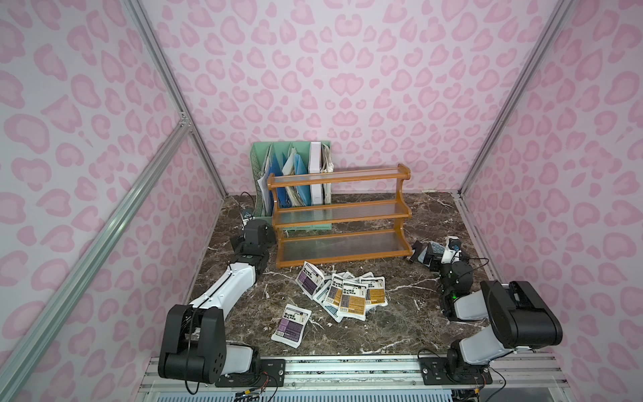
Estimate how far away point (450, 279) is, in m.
0.726
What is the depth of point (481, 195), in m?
1.152
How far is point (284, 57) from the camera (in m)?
0.832
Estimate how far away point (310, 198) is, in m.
1.065
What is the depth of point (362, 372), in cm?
76.6
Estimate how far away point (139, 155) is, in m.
0.752
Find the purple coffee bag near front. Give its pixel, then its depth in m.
(291, 328), 0.828 m
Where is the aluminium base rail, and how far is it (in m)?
(333, 379), 0.742 m
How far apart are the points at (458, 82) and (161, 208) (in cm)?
111.8
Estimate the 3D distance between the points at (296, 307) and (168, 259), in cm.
48.2
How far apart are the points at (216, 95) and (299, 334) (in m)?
0.885
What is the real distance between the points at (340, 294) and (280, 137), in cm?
67.2
